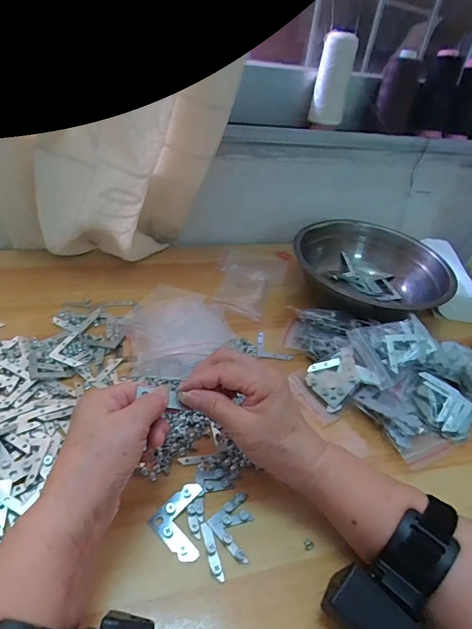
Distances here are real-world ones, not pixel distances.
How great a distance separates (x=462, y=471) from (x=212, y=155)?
18.01 inches

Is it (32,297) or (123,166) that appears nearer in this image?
(123,166)

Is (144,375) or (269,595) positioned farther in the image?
(144,375)

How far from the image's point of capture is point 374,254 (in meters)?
0.636

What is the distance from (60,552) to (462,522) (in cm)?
25.6

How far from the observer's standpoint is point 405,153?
2.100 feet

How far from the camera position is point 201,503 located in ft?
1.077

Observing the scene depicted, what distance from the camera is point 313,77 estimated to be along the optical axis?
613 millimetres

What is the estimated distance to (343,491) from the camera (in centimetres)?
28.5

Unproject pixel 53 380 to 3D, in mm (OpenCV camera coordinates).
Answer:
(-182, 66, 408)

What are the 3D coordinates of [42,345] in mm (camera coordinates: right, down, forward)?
(-210, 33, 443)

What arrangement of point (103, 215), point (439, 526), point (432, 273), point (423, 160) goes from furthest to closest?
point (423, 160)
point (432, 273)
point (103, 215)
point (439, 526)

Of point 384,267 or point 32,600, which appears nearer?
point 32,600

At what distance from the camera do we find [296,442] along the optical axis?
0.974ft

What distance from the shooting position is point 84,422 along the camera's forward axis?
0.263 m

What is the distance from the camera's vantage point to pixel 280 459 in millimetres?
297

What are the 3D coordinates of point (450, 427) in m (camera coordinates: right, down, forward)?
(0.217, 0.114, 0.414)

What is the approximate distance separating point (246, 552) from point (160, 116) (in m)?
0.412

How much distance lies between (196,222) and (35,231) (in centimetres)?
22.6

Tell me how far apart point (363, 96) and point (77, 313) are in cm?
55.3

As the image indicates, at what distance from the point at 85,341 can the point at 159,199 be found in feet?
0.773

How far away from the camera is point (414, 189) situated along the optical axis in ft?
2.247

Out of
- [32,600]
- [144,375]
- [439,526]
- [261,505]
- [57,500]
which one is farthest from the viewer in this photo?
[144,375]
